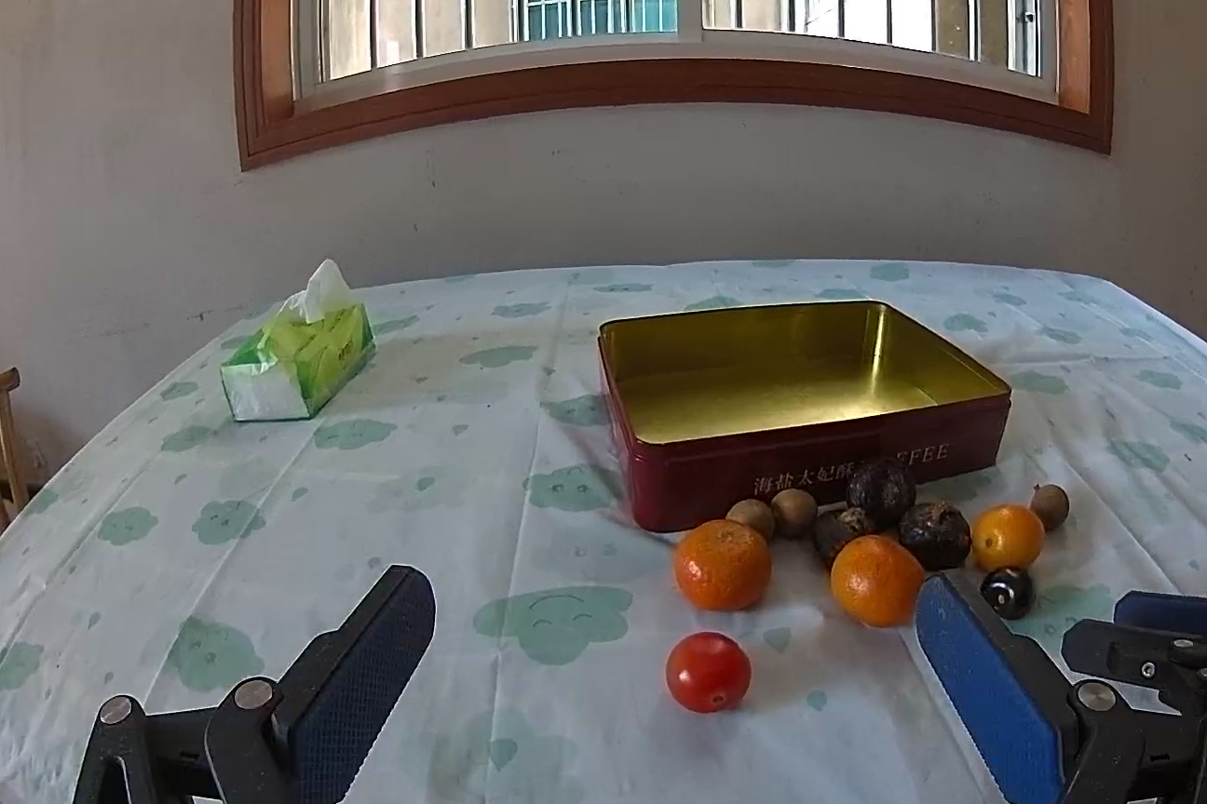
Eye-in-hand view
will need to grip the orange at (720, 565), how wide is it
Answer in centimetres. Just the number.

4.1

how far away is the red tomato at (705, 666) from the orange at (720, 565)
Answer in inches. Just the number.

2.0

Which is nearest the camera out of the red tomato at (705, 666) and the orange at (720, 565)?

red tomato

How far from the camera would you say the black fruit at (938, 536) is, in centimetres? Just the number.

24.5

